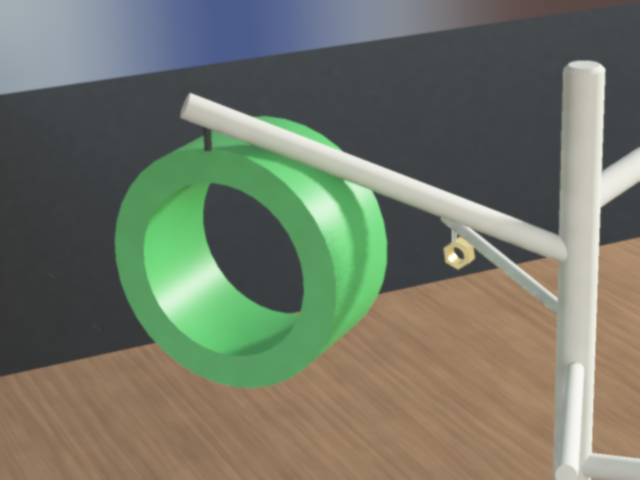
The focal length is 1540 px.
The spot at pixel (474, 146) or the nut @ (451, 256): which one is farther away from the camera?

The spot at pixel (474, 146)

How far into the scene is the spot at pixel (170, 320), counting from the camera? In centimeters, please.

About 65 centimetres

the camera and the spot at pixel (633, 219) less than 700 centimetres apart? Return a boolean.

True

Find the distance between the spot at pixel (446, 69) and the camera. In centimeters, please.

About 517 centimetres

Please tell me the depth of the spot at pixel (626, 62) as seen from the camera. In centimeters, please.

About 519 centimetres

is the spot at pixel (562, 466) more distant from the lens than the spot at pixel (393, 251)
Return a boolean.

False

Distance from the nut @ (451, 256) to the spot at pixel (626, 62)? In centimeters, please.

About 457 centimetres

